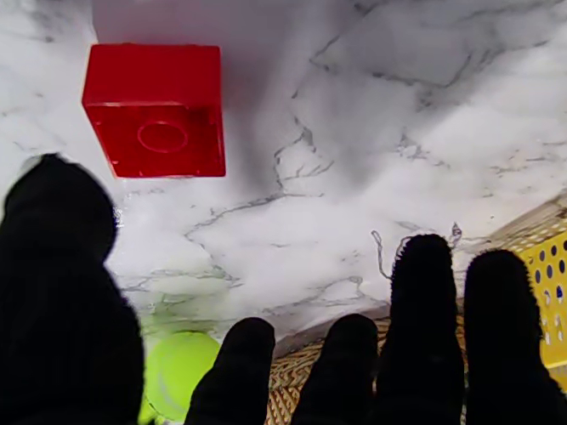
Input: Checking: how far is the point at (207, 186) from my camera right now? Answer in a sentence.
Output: The camera sees the point at (207, 186) at a depth of 18.4 centimeters.
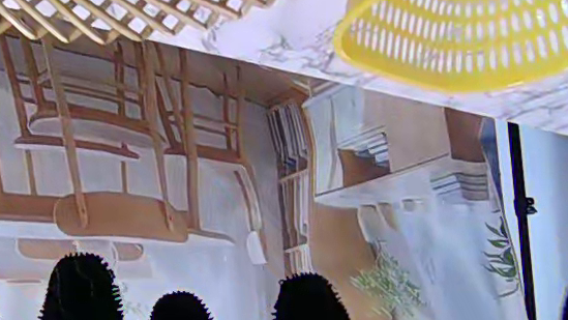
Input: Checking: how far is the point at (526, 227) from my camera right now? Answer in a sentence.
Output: The camera sees the point at (526, 227) at a depth of 126.5 centimeters.
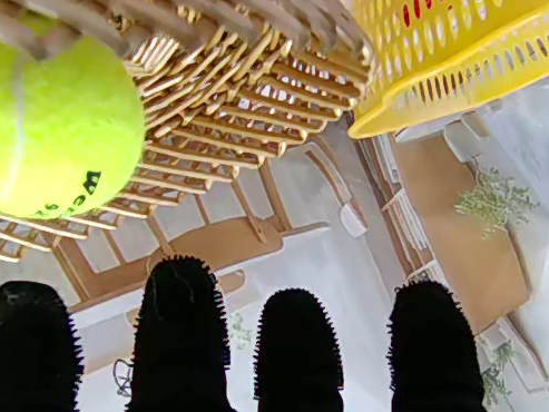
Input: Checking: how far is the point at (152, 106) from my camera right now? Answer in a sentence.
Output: The camera sees the point at (152, 106) at a depth of 28.8 centimeters.
